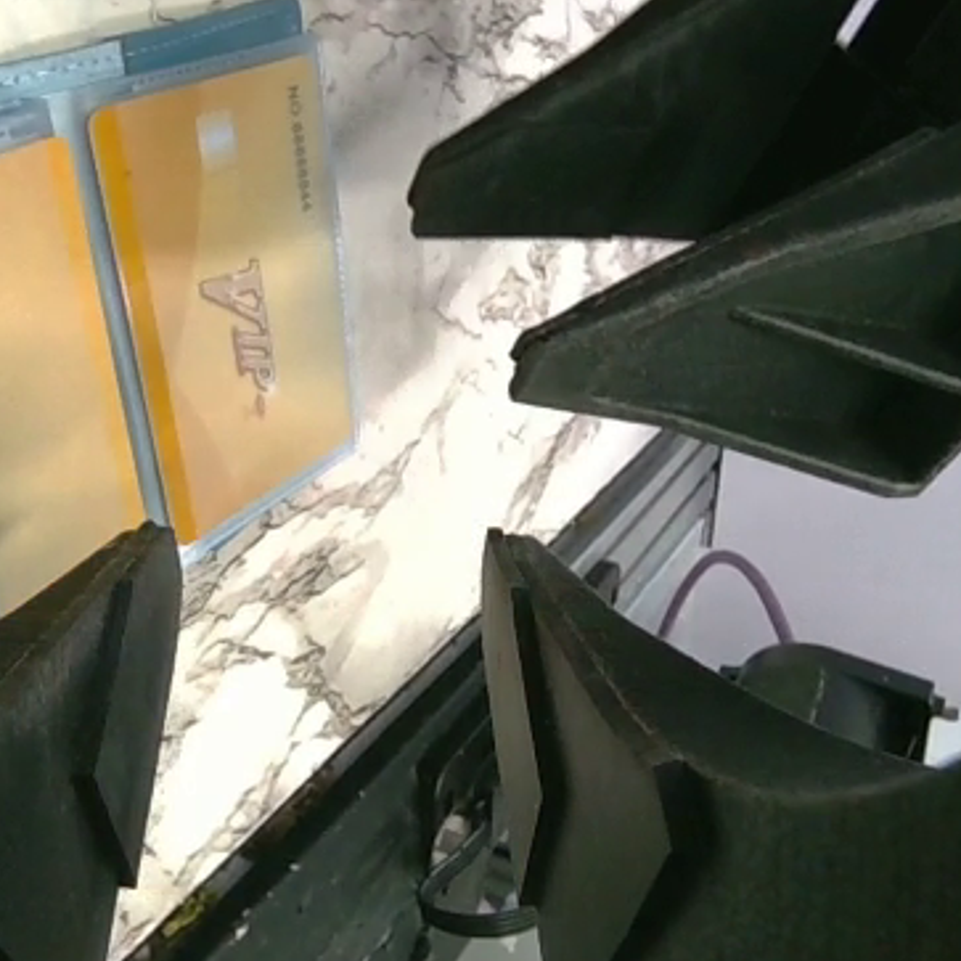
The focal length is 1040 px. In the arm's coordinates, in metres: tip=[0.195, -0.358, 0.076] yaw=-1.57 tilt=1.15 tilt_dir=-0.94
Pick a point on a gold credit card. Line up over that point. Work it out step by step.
Gold credit card: pixel (215, 173)
Going straight down, the gripper lands at: (82, 498)
Error right in the image: about 0.039 m
Error up in the image: about 0.050 m
Image right, in the arm's axes = (cos(yaw), sin(yaw)) = (cos(-1.57), sin(-1.57)) = (0.001, -1.000)
Image up, in the arm's axes = (-sin(yaw), cos(yaw)) = (1.000, 0.001)
Move = error right * image right + error up * image up = 0.039 * (0.001, -1.000) + 0.050 * (1.000, 0.001) = (0.050, -0.039) m
Target = tip + move = (0.195, -0.358) + (0.050, -0.039) = (0.245, -0.397) m
Length of the move = sqrt(0.050^2 + (-0.039)^2) = 0.063 m
Lined up to begin with (within 0.02 m)? 0.063 >= 0.02, so no
